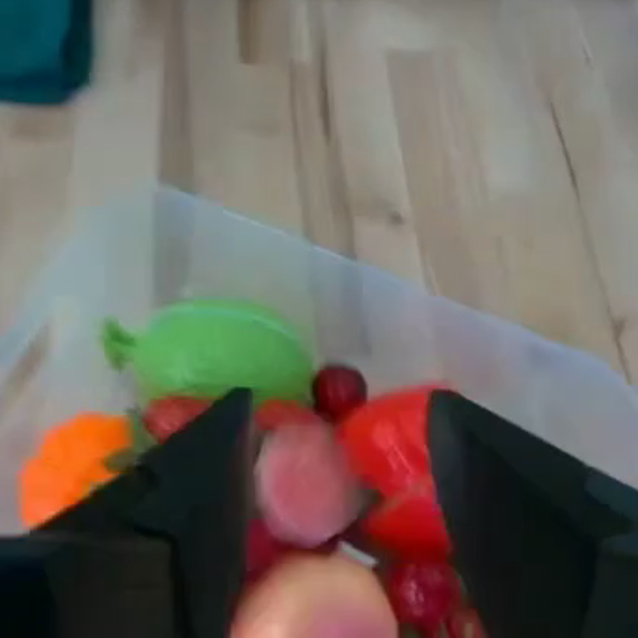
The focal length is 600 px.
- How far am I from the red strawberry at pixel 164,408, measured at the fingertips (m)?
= 0.118
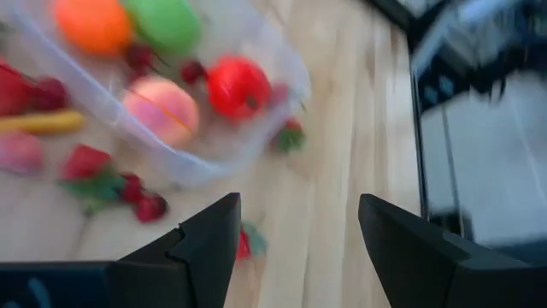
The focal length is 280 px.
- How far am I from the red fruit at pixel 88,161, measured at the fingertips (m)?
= 0.153
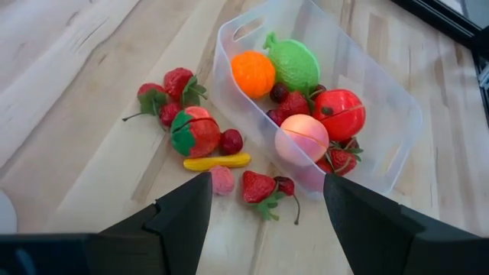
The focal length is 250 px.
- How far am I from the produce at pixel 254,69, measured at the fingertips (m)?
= 0.174
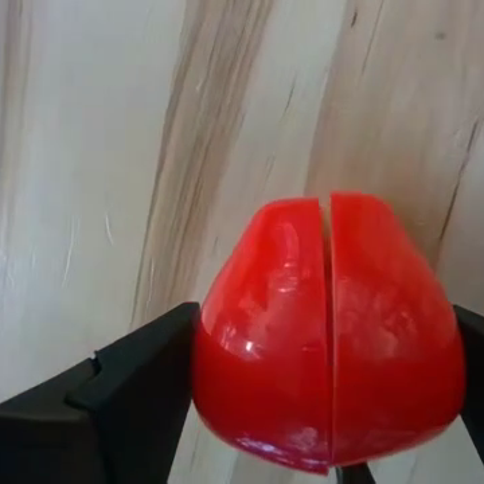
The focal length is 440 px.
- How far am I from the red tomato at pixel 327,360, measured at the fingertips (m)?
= 0.033
